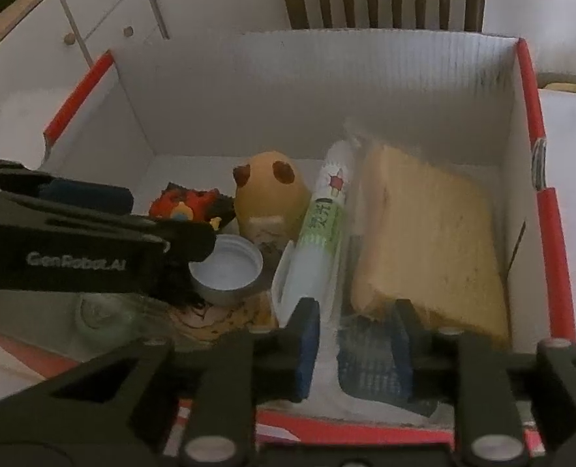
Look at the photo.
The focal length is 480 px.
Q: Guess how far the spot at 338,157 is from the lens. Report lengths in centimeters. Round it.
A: Roughly 27 centimeters from the viewpoint.
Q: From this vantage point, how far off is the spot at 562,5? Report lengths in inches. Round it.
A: It's about 34 inches away.
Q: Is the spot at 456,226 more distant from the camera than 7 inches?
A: Yep.
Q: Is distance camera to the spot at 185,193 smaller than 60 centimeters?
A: Yep.
